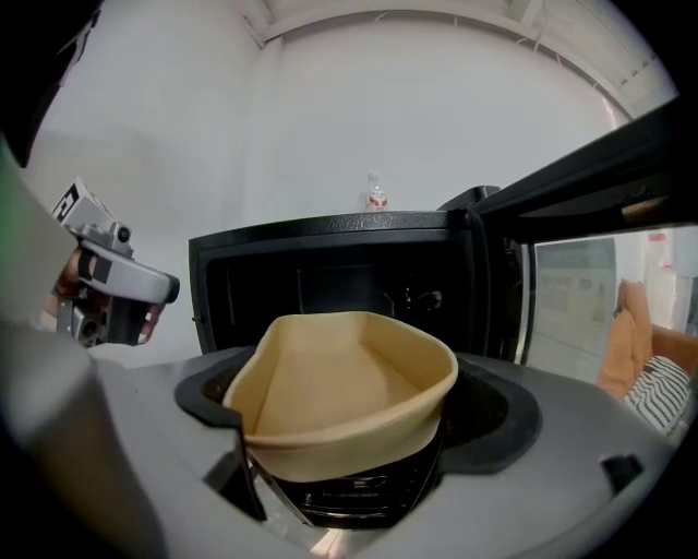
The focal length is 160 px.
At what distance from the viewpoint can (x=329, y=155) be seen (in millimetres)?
519

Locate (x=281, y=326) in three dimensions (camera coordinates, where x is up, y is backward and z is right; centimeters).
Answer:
(-5.1, -15.1, -6.6)

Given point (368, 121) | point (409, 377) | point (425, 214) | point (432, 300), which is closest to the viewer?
point (409, 377)

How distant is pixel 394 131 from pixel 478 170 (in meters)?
0.33

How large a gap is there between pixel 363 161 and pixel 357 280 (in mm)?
411

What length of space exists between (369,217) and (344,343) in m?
0.14

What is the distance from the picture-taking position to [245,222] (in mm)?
563

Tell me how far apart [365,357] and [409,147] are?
0.64m

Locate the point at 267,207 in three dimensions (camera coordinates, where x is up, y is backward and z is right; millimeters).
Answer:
(251, -557, -305)

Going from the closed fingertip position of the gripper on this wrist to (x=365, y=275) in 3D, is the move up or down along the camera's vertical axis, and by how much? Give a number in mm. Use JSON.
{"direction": "up", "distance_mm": 51}

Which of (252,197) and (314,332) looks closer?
(314,332)

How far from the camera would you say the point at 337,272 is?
18.06 inches

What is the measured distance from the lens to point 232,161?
556mm

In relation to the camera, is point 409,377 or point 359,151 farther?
point 359,151

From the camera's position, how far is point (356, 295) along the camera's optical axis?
456 millimetres

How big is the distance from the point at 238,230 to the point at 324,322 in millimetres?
147

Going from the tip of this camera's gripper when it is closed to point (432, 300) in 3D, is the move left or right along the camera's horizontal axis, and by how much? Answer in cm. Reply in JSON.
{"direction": "right", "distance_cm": 11.9}

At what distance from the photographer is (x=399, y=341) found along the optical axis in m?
0.12

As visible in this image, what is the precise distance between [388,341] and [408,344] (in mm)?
24

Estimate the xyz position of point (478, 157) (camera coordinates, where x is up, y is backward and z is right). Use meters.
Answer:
(0.420, -0.426, 0.462)

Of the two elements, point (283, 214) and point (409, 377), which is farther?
point (283, 214)

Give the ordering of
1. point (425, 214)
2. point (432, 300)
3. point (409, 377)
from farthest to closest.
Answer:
point (432, 300) > point (425, 214) > point (409, 377)

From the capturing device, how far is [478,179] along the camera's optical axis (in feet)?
1.43

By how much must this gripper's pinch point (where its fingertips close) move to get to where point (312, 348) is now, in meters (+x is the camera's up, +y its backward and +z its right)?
(-0.024, -0.056, -0.032)

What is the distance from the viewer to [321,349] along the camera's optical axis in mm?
161

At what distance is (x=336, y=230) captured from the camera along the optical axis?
165 mm

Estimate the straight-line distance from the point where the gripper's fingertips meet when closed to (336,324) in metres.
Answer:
0.07
